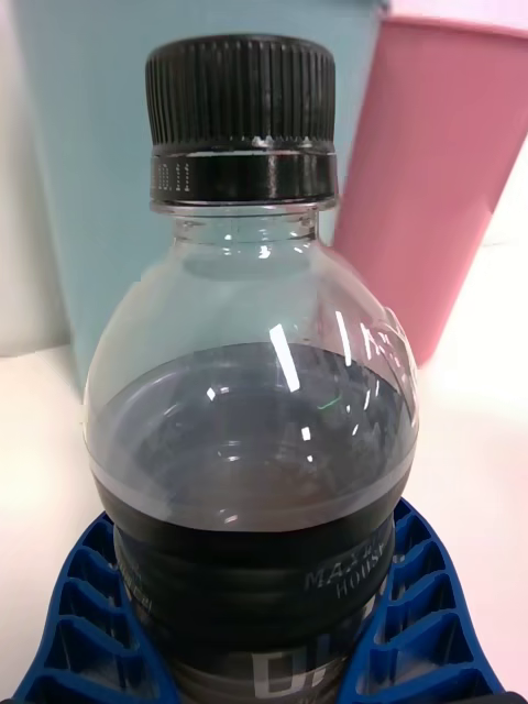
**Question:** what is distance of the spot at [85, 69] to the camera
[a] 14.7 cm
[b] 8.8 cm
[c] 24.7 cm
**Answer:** [a]

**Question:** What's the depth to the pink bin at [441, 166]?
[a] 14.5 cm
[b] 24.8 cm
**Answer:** [b]

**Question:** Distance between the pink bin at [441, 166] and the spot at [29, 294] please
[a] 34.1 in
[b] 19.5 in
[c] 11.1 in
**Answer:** [c]

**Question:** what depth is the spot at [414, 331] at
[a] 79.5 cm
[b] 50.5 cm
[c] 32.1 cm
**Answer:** [c]

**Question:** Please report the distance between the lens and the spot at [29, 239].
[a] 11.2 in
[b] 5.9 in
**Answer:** [a]

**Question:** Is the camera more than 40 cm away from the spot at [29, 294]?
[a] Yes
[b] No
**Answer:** [b]

